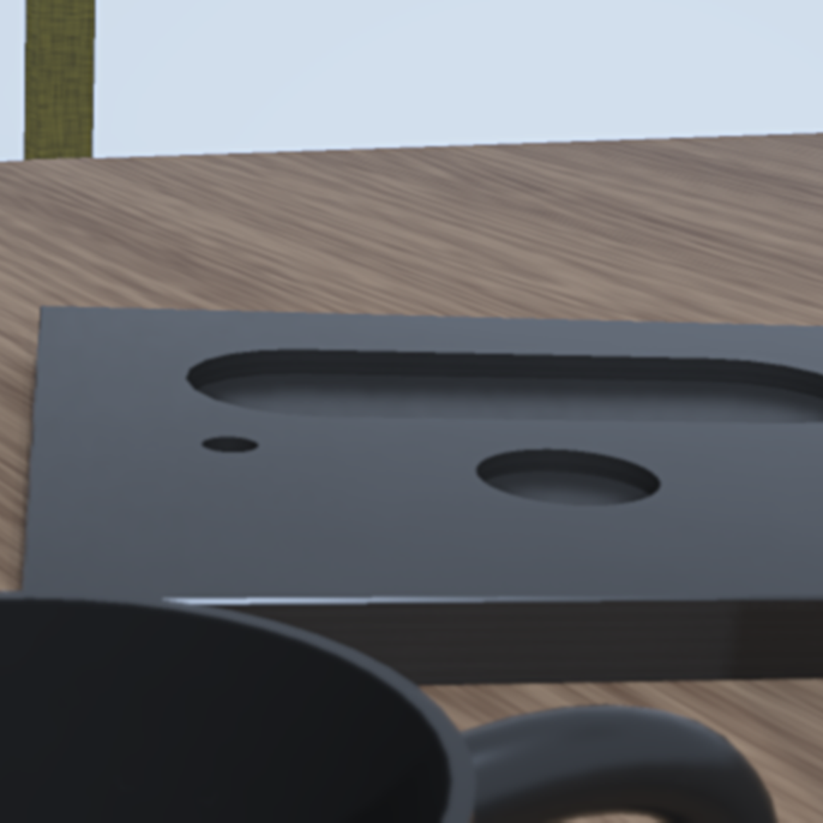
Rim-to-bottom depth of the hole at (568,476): 0.5 cm
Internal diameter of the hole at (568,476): 3.5 cm
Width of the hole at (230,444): 1.1 cm
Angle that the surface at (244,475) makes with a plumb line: 90°
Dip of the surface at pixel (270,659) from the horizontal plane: 89°
